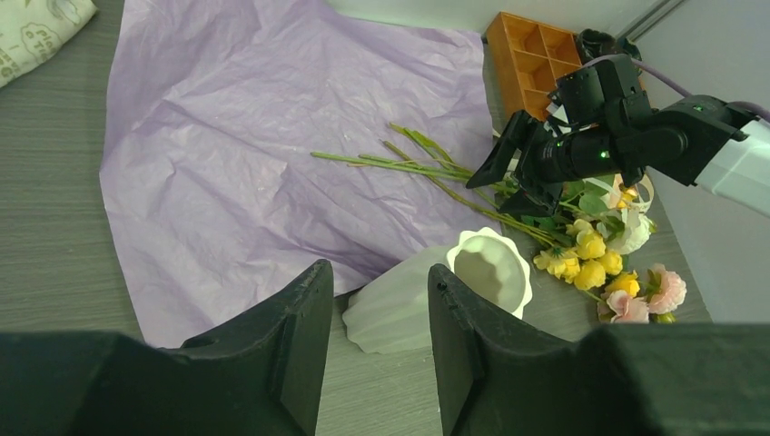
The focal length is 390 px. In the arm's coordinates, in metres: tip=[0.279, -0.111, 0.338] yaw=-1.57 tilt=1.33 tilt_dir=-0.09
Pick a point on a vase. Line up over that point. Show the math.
Vase: at (386, 313)
Going straight down, the gripper lands at: (272, 354)
Offset right in the image ~ 0.080 m
Offset up in the image ~ 0.025 m
Image right, in the arm's axes = (cos(yaw), sin(yaw)) = (cos(-1.57), sin(-1.57)) = (0.001, -1.000)
Image up, in the arm's axes = (-sin(yaw), cos(yaw)) = (1.000, 0.001)
Move = offset right * image right + offset up * image up = 0.080 * (0.001, -1.000) + 0.025 * (1.000, 0.001) = (0.025, -0.080) m
Goal = tip + move = (0.279, -0.111) + (0.025, -0.080) = (0.304, -0.191) m
Length of the move = sqrt(0.025**2 + (-0.080)**2) = 0.084 m
Already lined up (within 0.02 m)? 0.084 >= 0.02, so no
